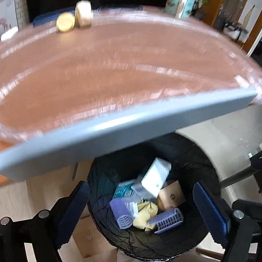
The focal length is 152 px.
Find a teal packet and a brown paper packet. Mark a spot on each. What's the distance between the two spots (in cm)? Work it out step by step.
Teal packet: pixel (123, 190), depth ≈ 35.3 cm
Brown paper packet: pixel (171, 197), depth ≈ 33.7 cm
Difference in the image plane ≈ 11.6 cm
Depth difference = 35.3 - 33.7 = 1.6 cm
Total distance = √(difference in the image plane² + depth difference²) = √(11.6² + 1.6²) = 11.7 cm
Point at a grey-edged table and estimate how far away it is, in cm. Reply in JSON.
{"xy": [117, 137], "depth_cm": 10.6}
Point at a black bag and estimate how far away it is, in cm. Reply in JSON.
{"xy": [102, 181], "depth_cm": 28.6}
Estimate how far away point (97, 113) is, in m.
0.12
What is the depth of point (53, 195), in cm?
72.2
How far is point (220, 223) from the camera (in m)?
0.07
